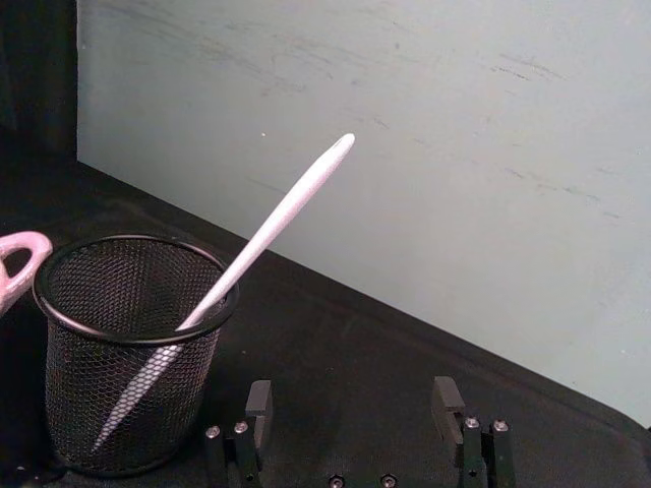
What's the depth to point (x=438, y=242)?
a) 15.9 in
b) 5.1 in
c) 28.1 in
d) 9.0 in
c
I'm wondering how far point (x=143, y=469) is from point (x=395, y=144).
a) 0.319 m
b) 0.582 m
b
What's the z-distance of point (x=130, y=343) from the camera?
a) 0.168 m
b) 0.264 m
a
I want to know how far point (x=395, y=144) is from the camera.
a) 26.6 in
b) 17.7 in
a
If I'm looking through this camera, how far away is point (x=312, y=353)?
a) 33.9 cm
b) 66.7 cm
a
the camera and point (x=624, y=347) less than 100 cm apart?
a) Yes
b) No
a
